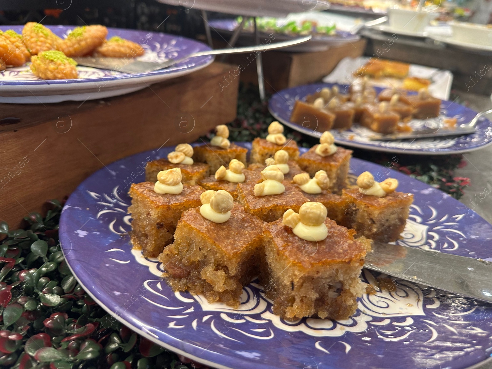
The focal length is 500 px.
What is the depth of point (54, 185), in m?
0.545
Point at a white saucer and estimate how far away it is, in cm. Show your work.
Pixel: (399, 31)
Opposite edges: (372, 27), (427, 36)
Size in pixels = √((427 − 372)² + (36 − 27)²) = 56 px
Real size ≈ 13.8 cm
Depth = focal length × real size / size in pixels = 500 × 13.8 / 56 = 123.2 cm
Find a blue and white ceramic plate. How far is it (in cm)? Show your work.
Pixel: (303, 46)
Opposite edges: (210, 26), (358, 39)
Size in pixels = √((358 − 210)² + (39 − 26)²) = 149 px
Real size ≈ 26.3 cm
Depth = focal length × real size / size in pixels = 500 × 26.3 / 149 = 88.3 cm
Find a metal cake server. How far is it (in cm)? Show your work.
Pixel: (156, 66)
Opposite edges: (77, 62), (311, 37)
Size in pixels = √((311 − 77)² + (62 − 37)²) = 235 px
Real size ≈ 28.5 cm
Depth = focal length × real size / size in pixels = 500 × 28.5 / 235 = 60.6 cm
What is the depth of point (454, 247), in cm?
53.8
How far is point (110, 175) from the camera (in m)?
0.569
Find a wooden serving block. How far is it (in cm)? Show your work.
Pixel: (292, 65)
Opposite edges: (223, 83), (363, 53)
Size in pixels = √((363 − 223)² + (83 − 53)²) = 143 px
Real size ≈ 26.6 cm
Depth = focal length × real size / size in pixels = 500 × 26.6 / 143 = 93.0 cm
